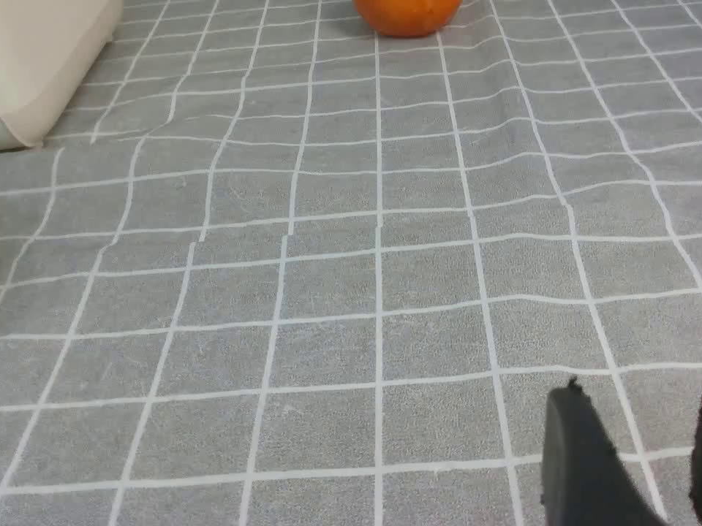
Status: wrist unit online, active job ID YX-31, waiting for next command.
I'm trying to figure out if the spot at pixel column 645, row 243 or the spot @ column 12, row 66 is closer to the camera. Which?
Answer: the spot at pixel column 645, row 243
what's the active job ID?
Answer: The active job ID is YX-31.
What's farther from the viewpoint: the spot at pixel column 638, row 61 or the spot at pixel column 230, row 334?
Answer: the spot at pixel column 638, row 61
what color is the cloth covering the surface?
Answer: It's grey with white lines.
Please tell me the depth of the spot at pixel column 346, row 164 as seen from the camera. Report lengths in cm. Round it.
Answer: 39cm
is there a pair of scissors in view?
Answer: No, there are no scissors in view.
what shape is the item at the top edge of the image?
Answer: Round, like a ball.
